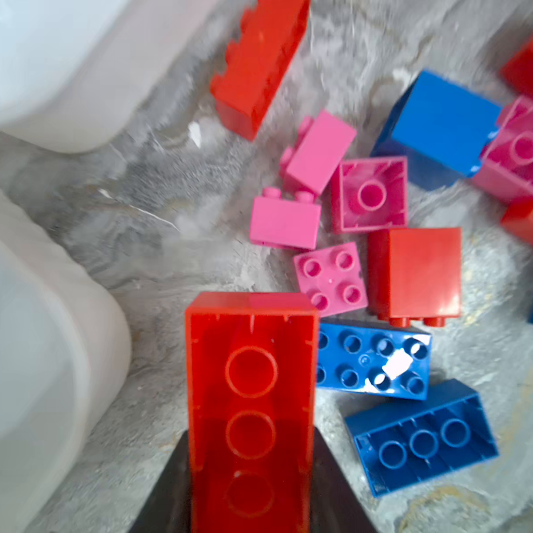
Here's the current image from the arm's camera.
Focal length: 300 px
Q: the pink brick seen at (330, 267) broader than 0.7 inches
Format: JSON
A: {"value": true}
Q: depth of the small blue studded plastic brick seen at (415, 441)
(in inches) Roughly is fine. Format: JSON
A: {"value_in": 6}
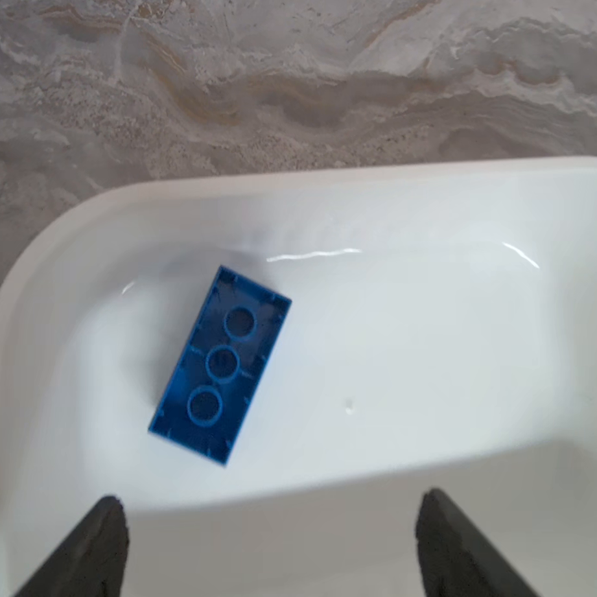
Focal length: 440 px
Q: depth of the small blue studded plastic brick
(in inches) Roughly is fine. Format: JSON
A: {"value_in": 6}
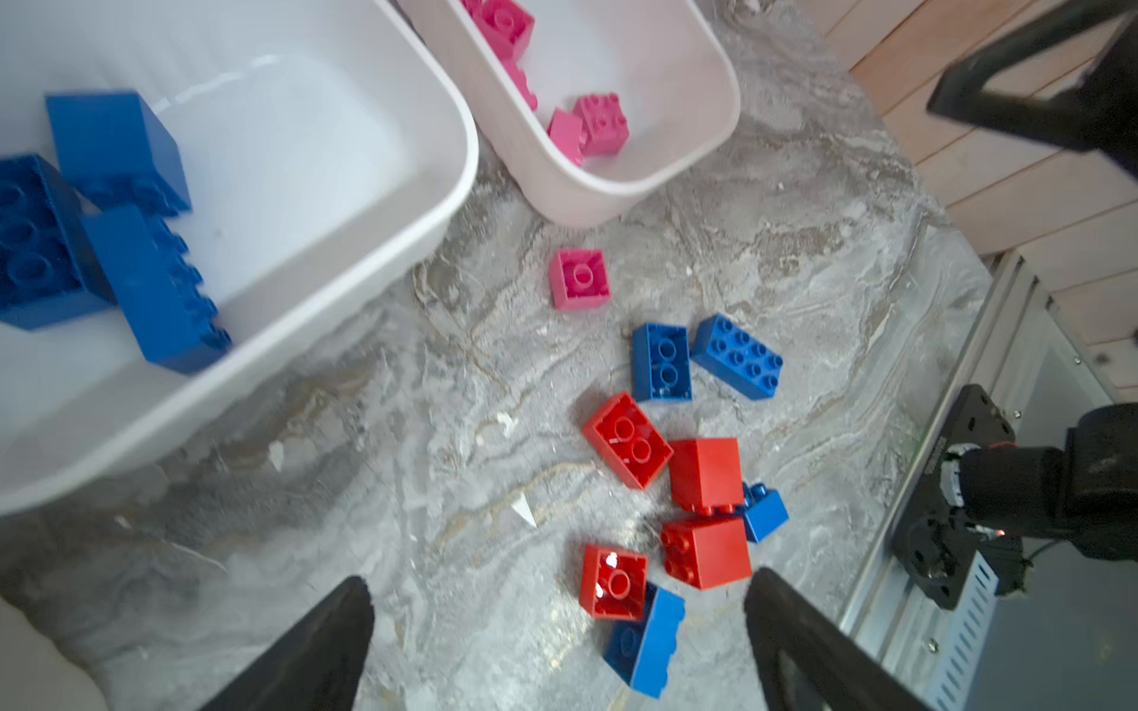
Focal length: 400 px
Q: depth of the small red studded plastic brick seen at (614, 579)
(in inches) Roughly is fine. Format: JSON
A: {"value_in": 9}
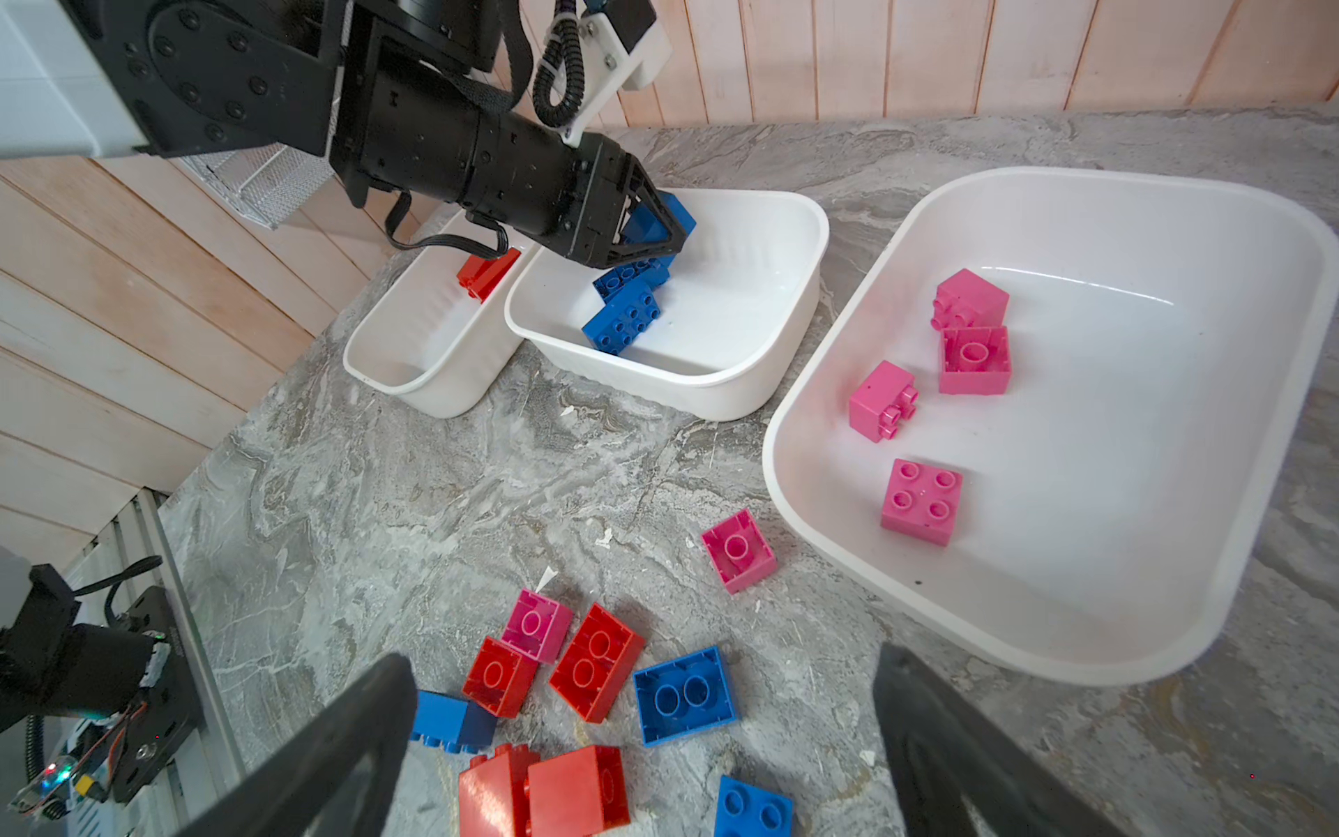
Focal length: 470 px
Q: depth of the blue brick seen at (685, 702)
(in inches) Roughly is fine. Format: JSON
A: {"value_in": 10}
